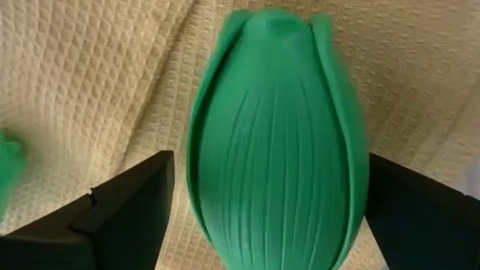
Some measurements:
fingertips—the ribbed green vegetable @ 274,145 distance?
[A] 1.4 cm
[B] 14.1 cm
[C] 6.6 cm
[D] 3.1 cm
D
